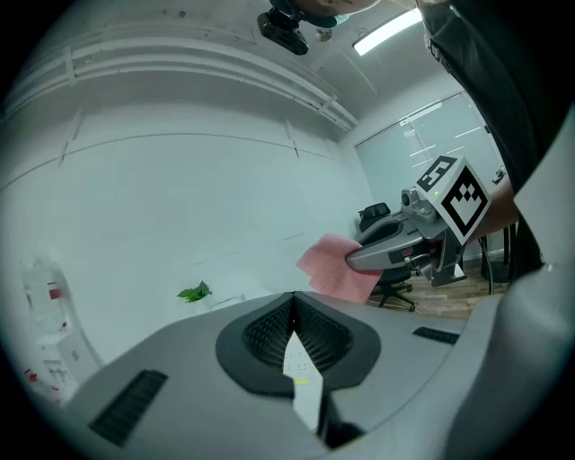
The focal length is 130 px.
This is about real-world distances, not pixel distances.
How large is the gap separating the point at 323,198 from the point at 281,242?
947mm

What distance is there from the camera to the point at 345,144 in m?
2.47

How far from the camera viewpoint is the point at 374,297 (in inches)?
62.06

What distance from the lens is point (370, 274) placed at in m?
0.17

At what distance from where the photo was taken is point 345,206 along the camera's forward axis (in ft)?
7.01

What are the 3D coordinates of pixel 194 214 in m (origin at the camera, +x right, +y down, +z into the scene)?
(-0.672, -0.108, 0.833)

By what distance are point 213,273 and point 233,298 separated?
22.3 cm

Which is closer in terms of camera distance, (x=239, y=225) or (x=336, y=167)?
(x=239, y=225)

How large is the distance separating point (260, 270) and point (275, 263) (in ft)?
0.48

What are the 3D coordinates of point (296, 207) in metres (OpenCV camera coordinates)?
(0.059, -0.231, 1.433)

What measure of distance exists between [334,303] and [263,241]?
3.514 feet

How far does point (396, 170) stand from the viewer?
1927 mm

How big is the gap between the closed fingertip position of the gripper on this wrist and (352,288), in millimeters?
105

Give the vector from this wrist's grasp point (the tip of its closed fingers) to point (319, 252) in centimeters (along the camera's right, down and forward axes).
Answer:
(3.4, -1.9, 8.4)

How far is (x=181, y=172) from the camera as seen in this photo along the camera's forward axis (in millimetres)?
810

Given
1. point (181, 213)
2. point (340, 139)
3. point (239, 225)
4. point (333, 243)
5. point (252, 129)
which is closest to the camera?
point (333, 243)

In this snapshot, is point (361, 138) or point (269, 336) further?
point (361, 138)

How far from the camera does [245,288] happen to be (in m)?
0.95

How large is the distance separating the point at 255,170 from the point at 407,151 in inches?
98.21

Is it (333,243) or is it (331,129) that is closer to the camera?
(333,243)

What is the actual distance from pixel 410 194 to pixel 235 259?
40.33 inches

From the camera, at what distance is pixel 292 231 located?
1.34 m

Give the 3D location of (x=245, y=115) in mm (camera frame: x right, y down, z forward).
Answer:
(-530, -1354, 1285)

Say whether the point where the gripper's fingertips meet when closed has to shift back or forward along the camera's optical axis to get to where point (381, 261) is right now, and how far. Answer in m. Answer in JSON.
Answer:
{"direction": "forward", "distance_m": 0.040}

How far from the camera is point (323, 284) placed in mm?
183

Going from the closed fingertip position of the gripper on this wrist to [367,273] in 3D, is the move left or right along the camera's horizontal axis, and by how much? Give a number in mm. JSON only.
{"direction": "right", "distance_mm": 100}

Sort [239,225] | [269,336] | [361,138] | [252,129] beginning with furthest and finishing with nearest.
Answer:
[361,138]
[252,129]
[239,225]
[269,336]
